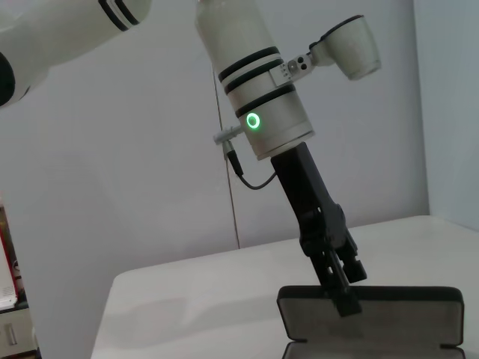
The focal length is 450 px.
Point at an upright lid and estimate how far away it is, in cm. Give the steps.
Position in the image: (373, 312)
Opposite edges: (283, 320), (462, 322)
Size in pixels = √((462 - 283)² + (322 - 320)²) = 179 px
Real size ≈ 16.0 cm
Distance = focal length × real size / size in pixels = 450 × 16.0 / 179 = 40.2 cm
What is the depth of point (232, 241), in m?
0.806
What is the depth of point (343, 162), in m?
0.815
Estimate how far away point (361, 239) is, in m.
0.771
